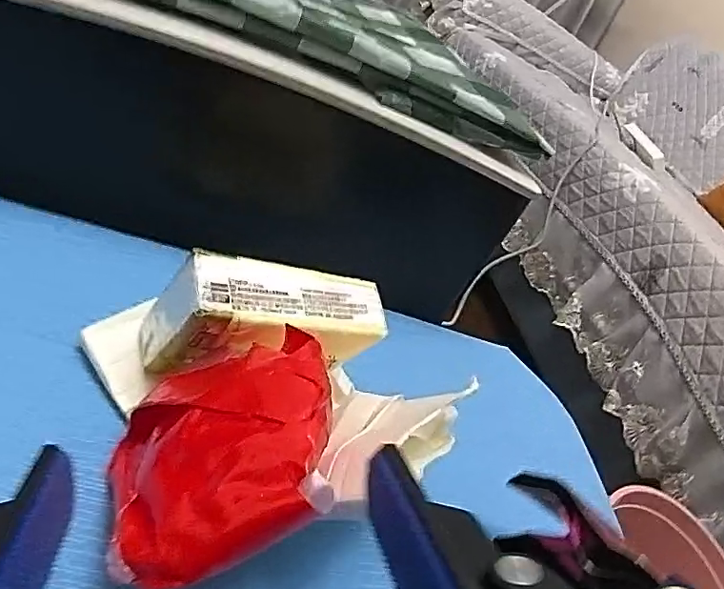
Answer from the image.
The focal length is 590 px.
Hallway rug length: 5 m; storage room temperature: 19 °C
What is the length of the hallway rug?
5 m

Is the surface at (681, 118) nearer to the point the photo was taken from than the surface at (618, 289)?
No.

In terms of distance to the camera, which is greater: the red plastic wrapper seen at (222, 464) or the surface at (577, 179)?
The surface at (577, 179) is more distant.

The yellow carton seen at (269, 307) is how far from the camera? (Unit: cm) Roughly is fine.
18 centimeters.

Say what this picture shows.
The picture shows a gripper's view of a few items, including something red and crumpled, on a blue surface beside grey quilted fabric.

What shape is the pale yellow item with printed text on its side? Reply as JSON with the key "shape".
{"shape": "rectangular box"}

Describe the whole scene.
A crumpled red wrapper, a pale yellow box and some crumpled off-white paper or tissue sit on a blue tabletop, with dark gripper fingers at the bottom of the view. Behind them is a dark panel with a green checked cloth on top, and to the right is grey quilted fabric with a lacy edge.

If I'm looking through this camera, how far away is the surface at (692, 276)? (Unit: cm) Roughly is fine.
Estimated at 74 centimeters.

